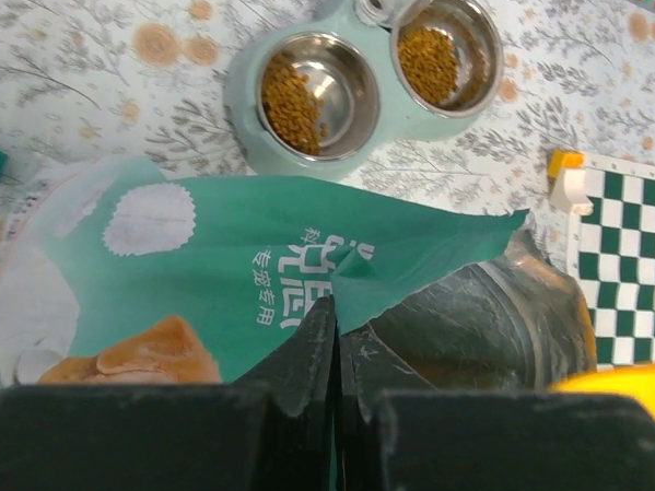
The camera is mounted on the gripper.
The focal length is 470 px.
In the comparison between the spot at pixel 137,82 and the spot at pixel 523,86, the closer to the camera is the spot at pixel 137,82.
The image puts the spot at pixel 44,21 at a depth of 0.410 meters.
The distance from the camera to the spot at pixel 53,83 comes out to 0.412 meters.
From the lens, the spot at pixel 496,6 is about 0.564 meters away.
Relative to the camera, the spot at pixel 414,226 sits at a depth of 0.166 meters.
The spot at pixel 273,258 sits 0.172 meters from the camera.
The spot at pixel 523,86 and the spot at pixel 273,258 sit about 0.523 meters from each other.
distance from the spot at pixel 496,6 to the spot at pixel 137,82 is roughly 0.428 meters
